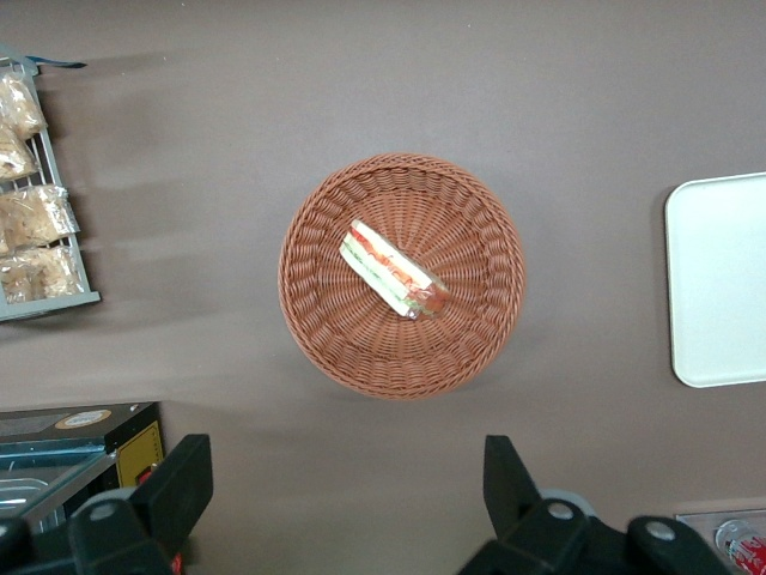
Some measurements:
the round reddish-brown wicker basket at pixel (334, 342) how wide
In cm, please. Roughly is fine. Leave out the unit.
29
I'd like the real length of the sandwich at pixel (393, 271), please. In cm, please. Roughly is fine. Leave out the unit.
14
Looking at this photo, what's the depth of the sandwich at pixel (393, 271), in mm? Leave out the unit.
506
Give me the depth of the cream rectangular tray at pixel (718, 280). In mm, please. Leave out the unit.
588
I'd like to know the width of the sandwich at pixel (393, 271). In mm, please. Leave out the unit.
50
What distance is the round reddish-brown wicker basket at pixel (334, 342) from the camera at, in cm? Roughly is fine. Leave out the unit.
60
